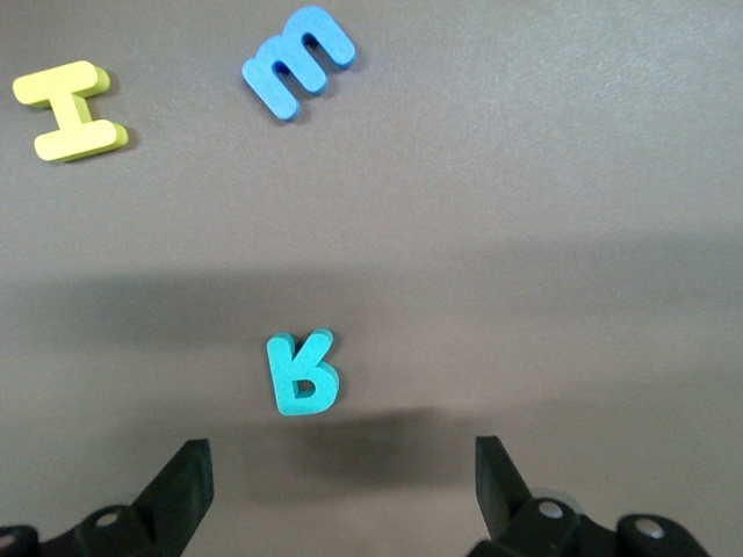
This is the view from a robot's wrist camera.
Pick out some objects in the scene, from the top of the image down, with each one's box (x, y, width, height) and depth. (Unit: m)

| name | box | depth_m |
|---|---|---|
| blue letter m | [243, 6, 112, 115] | 0.153 |
| yellow letter | [13, 60, 115, 101] | 0.159 |
| cyan foam letter | [267, 328, 73, 87] | 0.174 |

